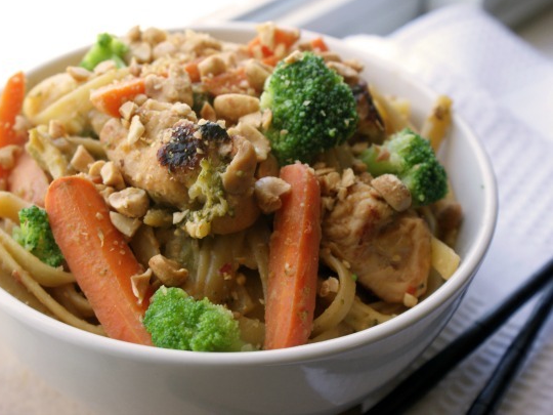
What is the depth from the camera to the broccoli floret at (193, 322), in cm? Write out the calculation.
Edges: (142, 320), (240, 333)
True size parallel to the image plane ≈ 2.6 cm
Apparent size = √((240 - 142)² + (333 - 320)²) = 99 px
Focal length ≈ 1050 px
Depth = focal length · true size / apparent size = 1050 · 2.6 / 99 = 27.6 cm
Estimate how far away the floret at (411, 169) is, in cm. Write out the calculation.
Edges: (392, 135), (430, 204)
True size parallel to the image plane ≈ 2.4 cm
Apparent size = √((430 - 392)² + (204 - 135)²) = 79 px
Depth = focal length · true size / apparent size = 1050 · 2.4 / 79 = 31.9 cm
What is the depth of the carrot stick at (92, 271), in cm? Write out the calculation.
Edges: (56, 179), (148, 345)
True size parallel to the image plane ≈ 5.4 cm
Apparent size = √((148 - 56)² + (345 - 179)²) = 190 px
Depth = focal length · true size / apparent size = 1050 · 5.4 / 190 = 29.8 cm
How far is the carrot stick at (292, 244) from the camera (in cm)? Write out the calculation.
Edges: (299, 162), (286, 347)
True size parallel to the image plane ≈ 5.3 cm
Apparent size = √((299 - 286)² + (347 - 162)²) = 185 px
Depth = focal length · true size / apparent size = 1050 · 5.3 / 185 = 30.1 cm
